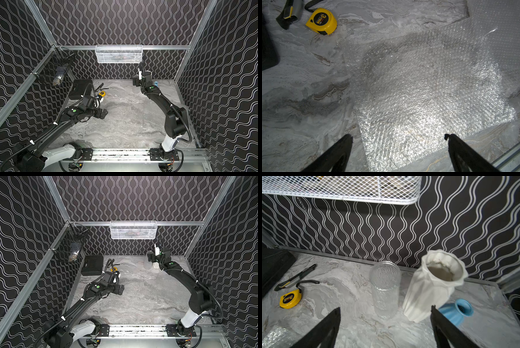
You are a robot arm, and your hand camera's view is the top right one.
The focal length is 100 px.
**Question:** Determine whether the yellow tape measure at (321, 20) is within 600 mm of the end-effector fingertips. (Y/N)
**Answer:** Y

